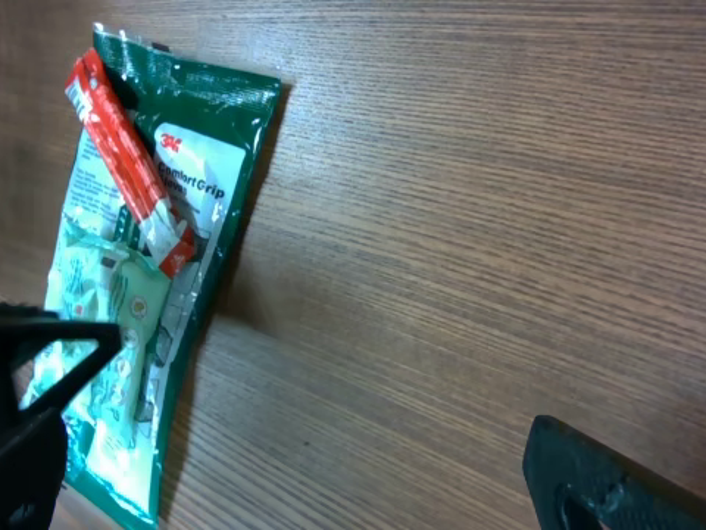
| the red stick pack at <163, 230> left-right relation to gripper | left |
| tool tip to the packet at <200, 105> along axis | 0.20 metres |
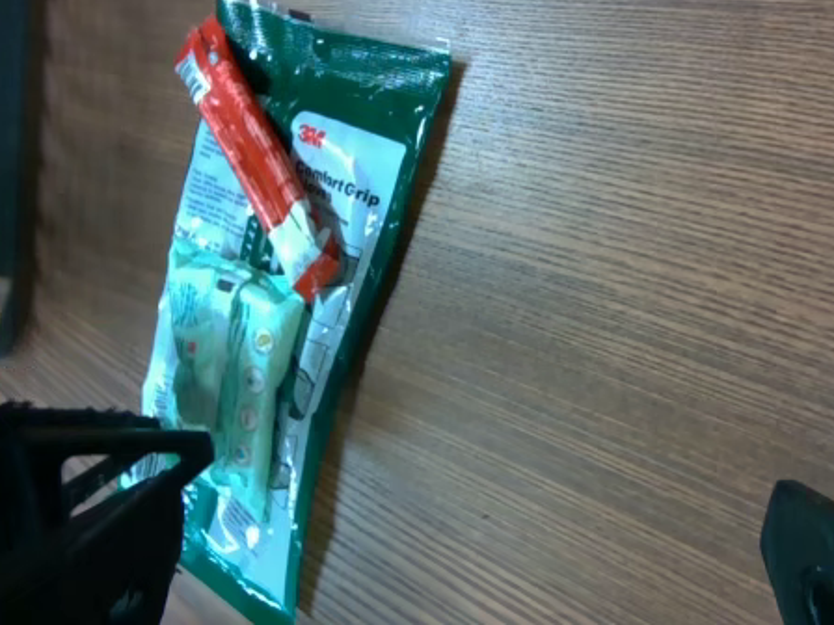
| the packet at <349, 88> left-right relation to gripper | left |
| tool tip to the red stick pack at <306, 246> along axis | 0.17 metres |
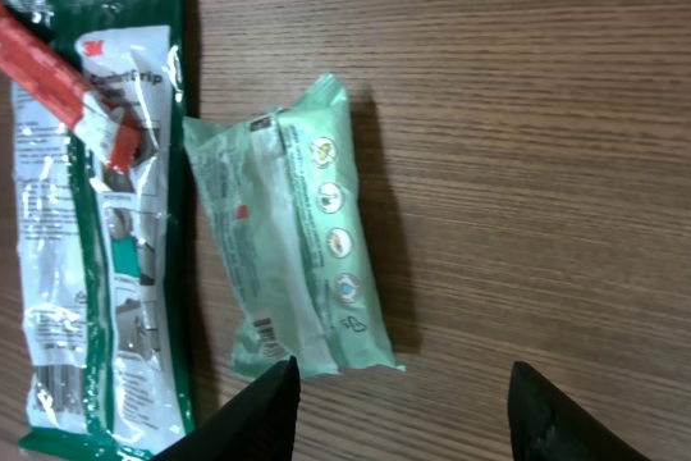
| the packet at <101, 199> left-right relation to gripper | left |
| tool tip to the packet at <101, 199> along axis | 0.15 metres |
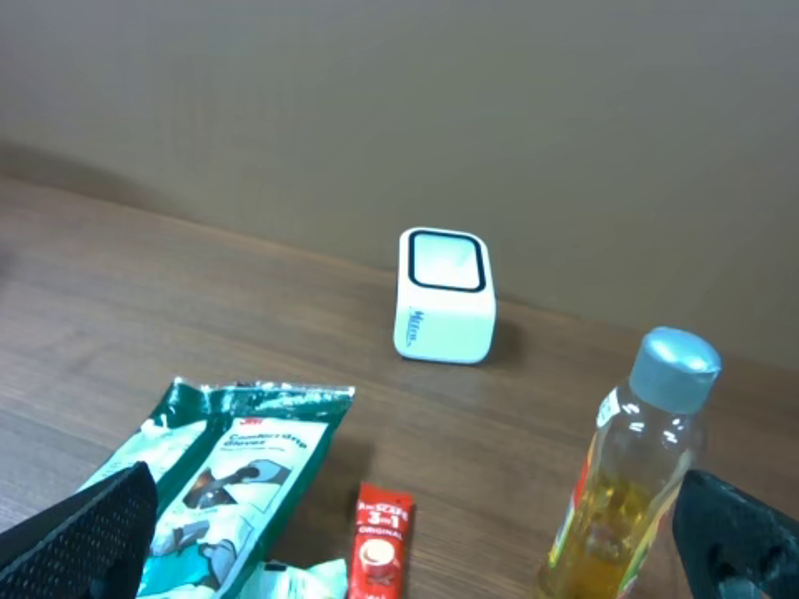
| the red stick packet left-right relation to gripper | left |
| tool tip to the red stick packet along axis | 0.16 metres |
